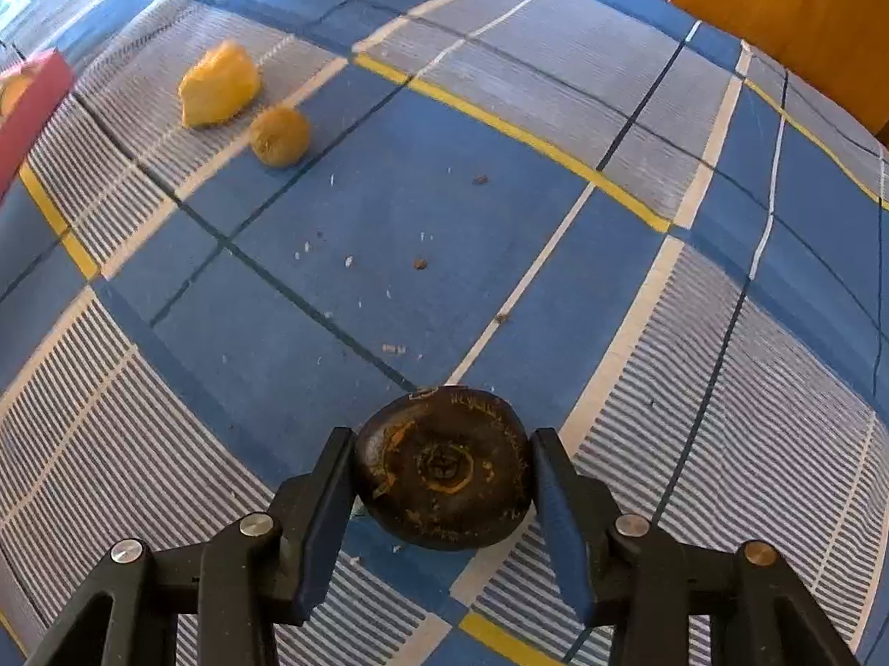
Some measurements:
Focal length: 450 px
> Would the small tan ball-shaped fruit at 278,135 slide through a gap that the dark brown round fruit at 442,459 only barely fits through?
yes
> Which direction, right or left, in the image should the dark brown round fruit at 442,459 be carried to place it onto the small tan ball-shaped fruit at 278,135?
left
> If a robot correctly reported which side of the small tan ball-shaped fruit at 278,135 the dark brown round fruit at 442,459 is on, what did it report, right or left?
right
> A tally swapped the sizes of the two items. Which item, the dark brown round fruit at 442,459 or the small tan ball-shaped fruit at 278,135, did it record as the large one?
the small tan ball-shaped fruit
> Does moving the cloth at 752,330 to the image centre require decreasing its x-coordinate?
yes
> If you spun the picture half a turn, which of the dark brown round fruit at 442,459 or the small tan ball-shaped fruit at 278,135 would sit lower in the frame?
the small tan ball-shaped fruit
